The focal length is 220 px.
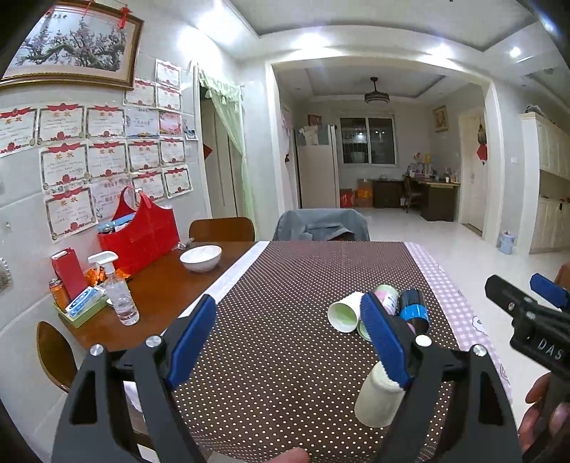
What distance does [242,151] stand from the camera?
92.92 inches

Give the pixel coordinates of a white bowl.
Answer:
[200,258]

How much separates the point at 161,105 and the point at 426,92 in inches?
180.40

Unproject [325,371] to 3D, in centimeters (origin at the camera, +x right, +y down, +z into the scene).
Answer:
(6.9, 24.3, 34.3)

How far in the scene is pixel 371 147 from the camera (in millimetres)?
4627

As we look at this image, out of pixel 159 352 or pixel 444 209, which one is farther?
pixel 444 209

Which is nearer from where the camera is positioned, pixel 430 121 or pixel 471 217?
pixel 471 217

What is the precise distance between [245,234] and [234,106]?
1.72m

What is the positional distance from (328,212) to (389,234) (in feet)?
7.29

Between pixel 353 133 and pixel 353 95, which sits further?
pixel 353 133

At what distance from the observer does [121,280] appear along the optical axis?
47.4 cm

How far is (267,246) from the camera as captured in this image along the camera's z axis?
3.145ft

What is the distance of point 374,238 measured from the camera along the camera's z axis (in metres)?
2.94

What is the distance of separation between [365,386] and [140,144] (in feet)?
4.67

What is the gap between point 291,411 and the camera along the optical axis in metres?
0.27

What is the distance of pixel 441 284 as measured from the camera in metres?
0.54

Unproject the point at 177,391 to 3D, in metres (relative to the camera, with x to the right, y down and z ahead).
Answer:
(-0.201, 0.283, 0.293)

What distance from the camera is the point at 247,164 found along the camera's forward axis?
246.8cm
